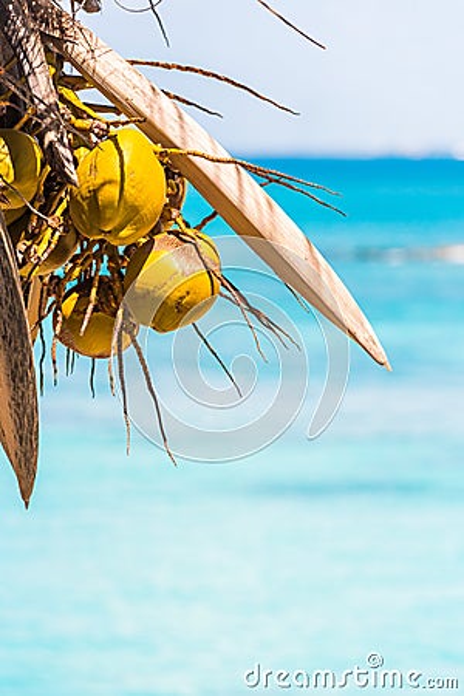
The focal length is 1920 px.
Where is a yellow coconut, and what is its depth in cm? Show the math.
Position in the image: (119, 189)
Endpoints: (104, 238), (136, 130)
Size in the image = √((136 - 104)² + (238 - 130)²) = 113 px
True size ≈ 21.4 cm
Depth = focal length × true size / size in the image = 1920 × 21.4 / 113 = 363.6 cm
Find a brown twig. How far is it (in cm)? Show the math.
Position in the image: (215, 78)
Endpoints: (127, 61), (297, 112)
Size in the image = √((297 - 127)² + (112 - 61)²) = 177 px
True size ≈ 37.0 cm
Depth = focal length × true size / size in the image = 1920 × 37.0 / 177 = 401.4 cm
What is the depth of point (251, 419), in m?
4.00
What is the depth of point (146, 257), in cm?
377.0
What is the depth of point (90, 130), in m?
3.77
